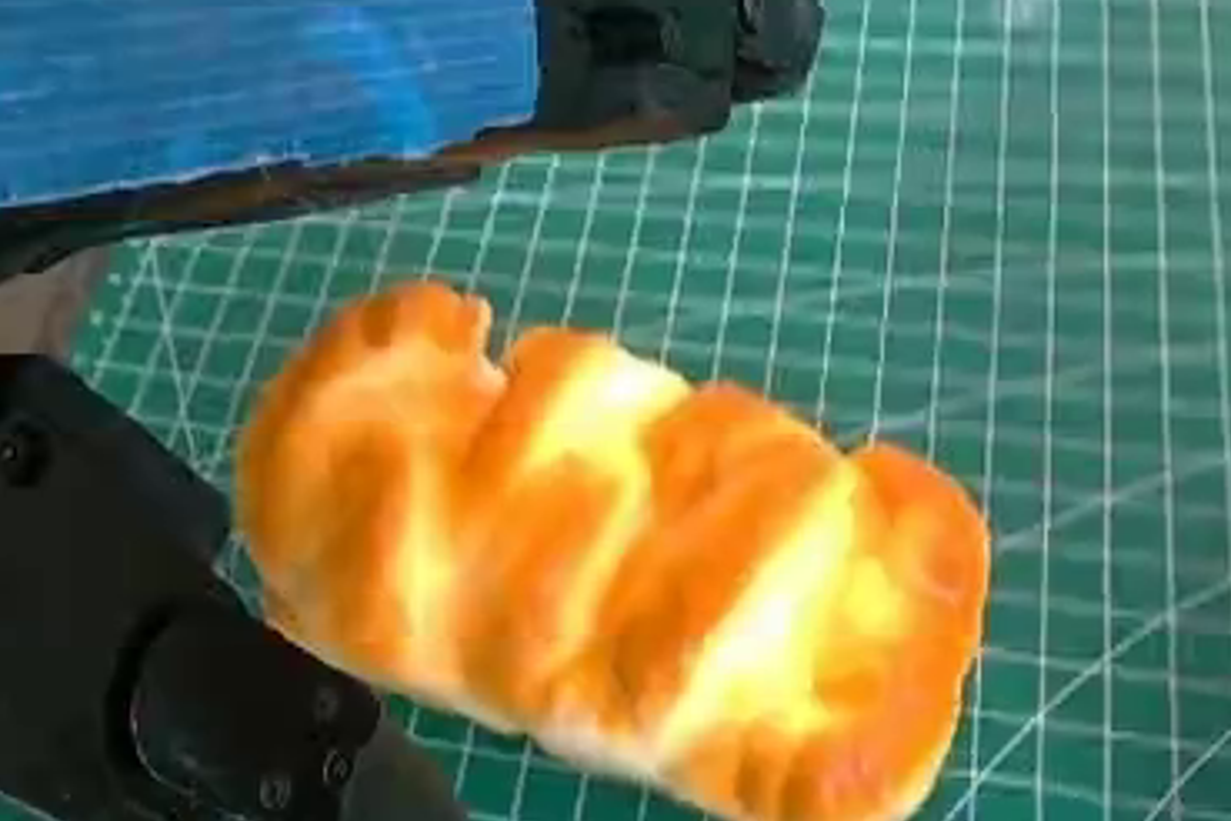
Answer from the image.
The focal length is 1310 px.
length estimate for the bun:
10.8 centimetres
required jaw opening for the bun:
5.7 centimetres
